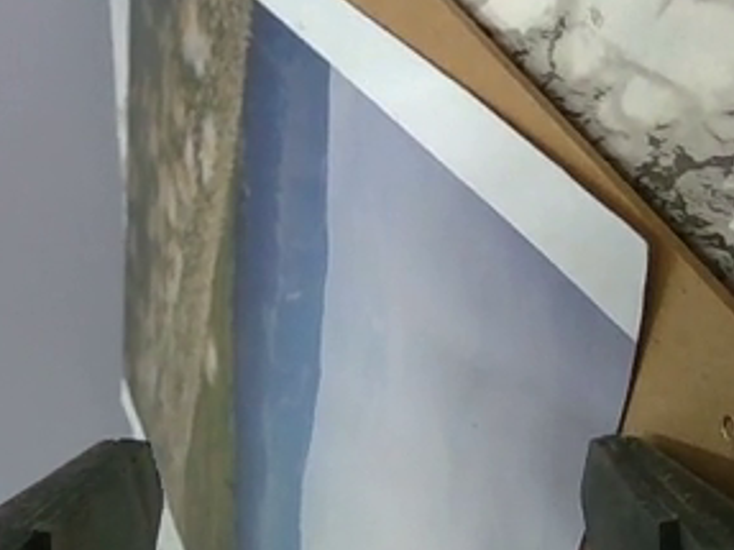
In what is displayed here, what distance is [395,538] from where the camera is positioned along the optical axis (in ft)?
0.79

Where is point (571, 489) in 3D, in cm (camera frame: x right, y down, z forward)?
(3.5, 3.7, 16.9)

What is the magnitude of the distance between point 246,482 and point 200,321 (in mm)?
72

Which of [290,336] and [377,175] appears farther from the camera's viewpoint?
[290,336]

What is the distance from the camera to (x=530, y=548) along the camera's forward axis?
0.595 feet

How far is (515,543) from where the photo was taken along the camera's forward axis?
0.612 feet

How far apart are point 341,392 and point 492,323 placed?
8.6 cm

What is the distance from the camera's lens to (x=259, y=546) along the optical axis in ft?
1.16

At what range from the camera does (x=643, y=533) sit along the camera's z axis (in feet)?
0.37

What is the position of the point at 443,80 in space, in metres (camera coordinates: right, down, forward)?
(0.015, -0.038, 0.199)

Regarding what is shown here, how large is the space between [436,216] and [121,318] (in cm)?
44.8

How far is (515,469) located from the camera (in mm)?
185

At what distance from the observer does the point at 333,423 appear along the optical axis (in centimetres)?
27.3

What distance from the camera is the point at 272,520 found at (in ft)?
1.10

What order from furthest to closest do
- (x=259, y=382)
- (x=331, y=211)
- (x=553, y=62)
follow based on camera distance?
(x=259, y=382) → (x=331, y=211) → (x=553, y=62)

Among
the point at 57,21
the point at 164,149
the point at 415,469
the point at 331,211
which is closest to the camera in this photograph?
the point at 415,469

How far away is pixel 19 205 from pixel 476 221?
456 mm

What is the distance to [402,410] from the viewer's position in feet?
0.76

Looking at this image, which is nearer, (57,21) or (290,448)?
(290,448)

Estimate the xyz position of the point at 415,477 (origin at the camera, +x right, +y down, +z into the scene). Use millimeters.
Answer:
(11, 46, 227)

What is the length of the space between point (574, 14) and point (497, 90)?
0.02 metres

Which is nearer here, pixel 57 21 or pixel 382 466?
pixel 382 466

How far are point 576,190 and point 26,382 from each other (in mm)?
513
